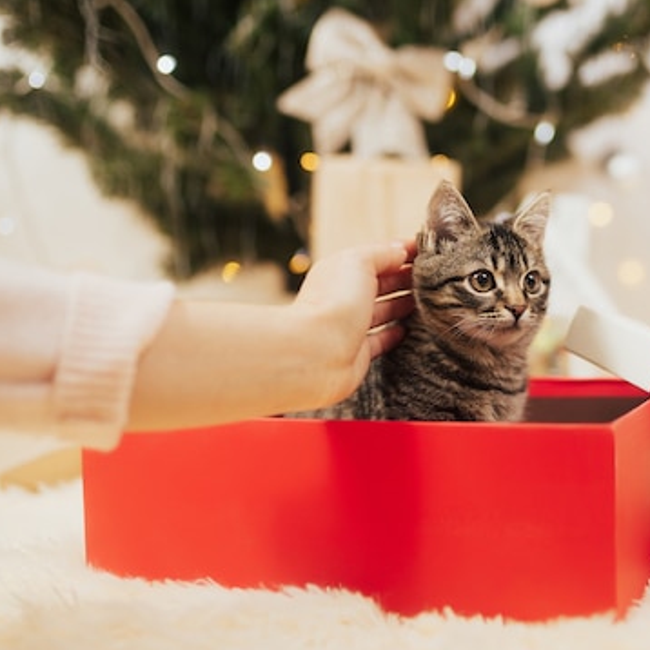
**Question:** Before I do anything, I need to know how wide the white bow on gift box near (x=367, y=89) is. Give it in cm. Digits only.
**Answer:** 12.3

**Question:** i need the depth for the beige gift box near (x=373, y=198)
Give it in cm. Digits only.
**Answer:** 117.0

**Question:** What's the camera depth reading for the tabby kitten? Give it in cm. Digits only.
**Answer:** 76.8

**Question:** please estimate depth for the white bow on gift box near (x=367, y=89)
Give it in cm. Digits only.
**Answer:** 119.3

